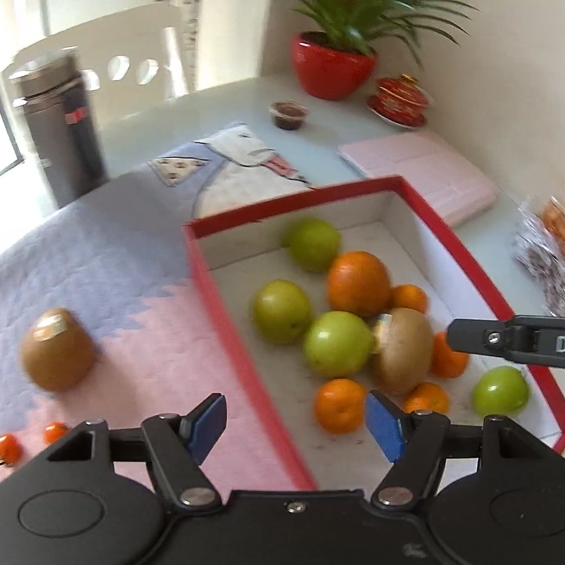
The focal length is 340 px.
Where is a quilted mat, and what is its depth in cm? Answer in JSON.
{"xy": [104, 272], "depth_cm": 27.4}
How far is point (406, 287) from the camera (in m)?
0.277
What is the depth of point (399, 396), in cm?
25.8
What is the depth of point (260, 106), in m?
0.484
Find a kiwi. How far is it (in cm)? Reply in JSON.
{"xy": [403, 349], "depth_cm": 23.9}
